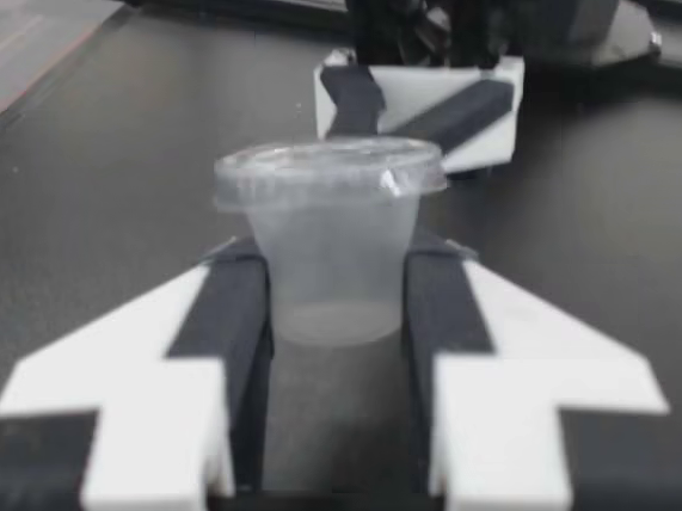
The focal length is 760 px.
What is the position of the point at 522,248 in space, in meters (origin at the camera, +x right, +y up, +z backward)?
(0.090, 0.003, -0.381)

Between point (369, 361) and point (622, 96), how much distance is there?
1.185 feet

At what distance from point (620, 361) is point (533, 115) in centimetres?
46.7

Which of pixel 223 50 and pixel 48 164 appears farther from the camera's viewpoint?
pixel 223 50

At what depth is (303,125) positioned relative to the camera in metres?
0.459

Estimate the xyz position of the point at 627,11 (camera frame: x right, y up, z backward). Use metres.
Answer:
(0.229, 0.195, -0.610)

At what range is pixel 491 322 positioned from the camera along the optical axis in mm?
80

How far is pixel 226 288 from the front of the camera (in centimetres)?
9.1

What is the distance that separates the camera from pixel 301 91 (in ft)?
1.640

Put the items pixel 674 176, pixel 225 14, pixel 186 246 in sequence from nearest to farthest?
pixel 186 246
pixel 674 176
pixel 225 14

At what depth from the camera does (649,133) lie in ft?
1.687

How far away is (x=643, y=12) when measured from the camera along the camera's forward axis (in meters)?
0.618

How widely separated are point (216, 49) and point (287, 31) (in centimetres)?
7.1

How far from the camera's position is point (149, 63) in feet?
1.661

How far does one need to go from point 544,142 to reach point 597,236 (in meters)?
0.104

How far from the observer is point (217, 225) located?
36.5 cm

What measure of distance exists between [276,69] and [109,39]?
0.121 metres

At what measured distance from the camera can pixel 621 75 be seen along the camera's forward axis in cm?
57.8

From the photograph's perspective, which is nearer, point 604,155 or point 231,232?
point 231,232

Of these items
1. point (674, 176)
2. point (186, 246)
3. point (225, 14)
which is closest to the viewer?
point (186, 246)

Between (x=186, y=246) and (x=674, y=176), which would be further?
(x=674, y=176)

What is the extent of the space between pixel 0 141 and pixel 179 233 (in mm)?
128

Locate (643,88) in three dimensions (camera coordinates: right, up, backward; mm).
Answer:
(228, 126, -578)
